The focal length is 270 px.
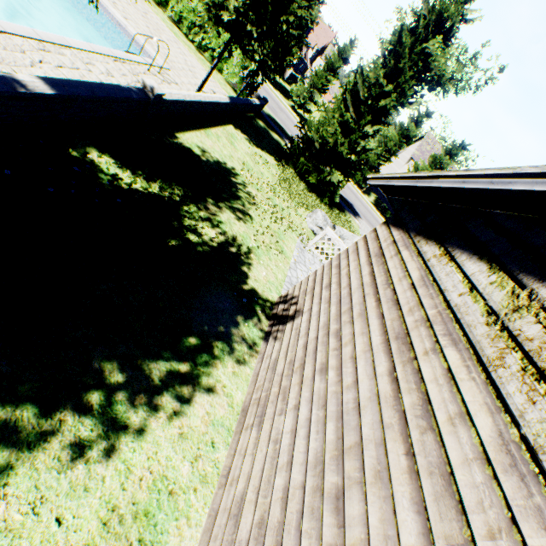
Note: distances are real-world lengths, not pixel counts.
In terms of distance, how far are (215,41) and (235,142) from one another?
28.2 feet

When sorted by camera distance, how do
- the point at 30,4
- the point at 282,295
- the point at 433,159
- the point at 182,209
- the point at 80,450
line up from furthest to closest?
1. the point at 433,159
2. the point at 30,4
3. the point at 282,295
4. the point at 182,209
5. the point at 80,450

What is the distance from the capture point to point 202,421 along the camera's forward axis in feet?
13.2

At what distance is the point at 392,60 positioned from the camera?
1252cm

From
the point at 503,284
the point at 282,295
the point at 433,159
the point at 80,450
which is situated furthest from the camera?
the point at 433,159

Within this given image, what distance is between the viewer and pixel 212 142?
10188 mm

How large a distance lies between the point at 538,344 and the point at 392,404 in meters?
1.25

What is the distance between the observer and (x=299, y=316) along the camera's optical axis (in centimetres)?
546

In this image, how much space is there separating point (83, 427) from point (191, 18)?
803 inches

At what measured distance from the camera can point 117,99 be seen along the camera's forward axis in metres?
5.91

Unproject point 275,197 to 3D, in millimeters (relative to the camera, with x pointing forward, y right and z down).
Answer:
(11656, 127, -3224)

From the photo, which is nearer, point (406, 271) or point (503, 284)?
point (503, 284)

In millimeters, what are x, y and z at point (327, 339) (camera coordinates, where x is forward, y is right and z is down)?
(4164, 826, 1021)

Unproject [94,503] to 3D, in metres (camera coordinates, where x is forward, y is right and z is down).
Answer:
(2.77, -1.82, 2.34)

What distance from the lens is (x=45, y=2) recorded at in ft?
33.3

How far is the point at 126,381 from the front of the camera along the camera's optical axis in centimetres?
361

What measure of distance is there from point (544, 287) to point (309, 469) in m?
2.74

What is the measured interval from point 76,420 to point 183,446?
4.46 feet

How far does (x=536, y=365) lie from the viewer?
6.49ft

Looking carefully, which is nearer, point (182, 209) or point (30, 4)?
point (182, 209)

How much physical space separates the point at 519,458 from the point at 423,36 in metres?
16.5

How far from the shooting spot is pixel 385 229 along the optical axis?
538 centimetres

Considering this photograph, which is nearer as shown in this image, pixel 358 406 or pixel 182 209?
pixel 358 406
